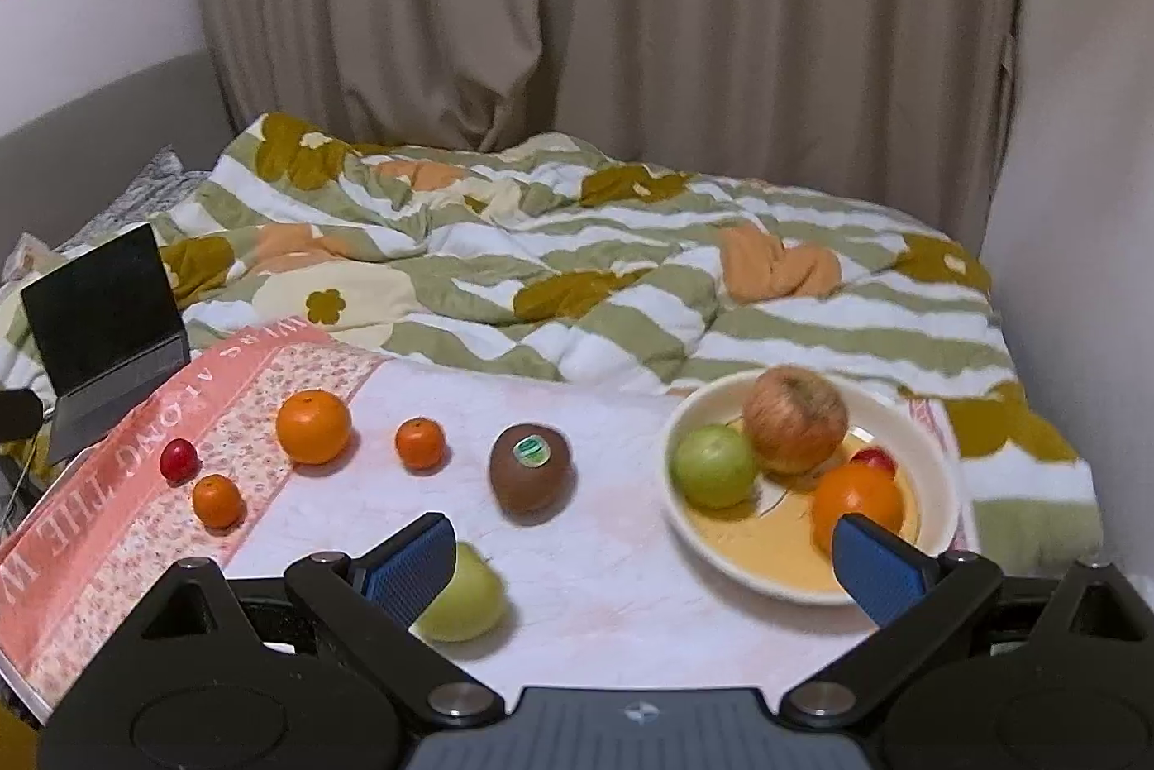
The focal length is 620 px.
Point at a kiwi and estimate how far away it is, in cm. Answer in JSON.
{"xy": [531, 456], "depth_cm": 37.0}
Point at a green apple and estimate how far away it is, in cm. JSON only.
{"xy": [715, 467], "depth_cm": 36.2}
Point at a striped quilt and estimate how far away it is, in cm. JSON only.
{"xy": [417, 255], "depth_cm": 106.5}
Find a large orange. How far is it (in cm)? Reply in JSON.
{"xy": [311, 419], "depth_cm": 38.5}
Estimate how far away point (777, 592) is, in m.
0.306
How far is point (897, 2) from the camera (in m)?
1.141
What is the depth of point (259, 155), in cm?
108.4
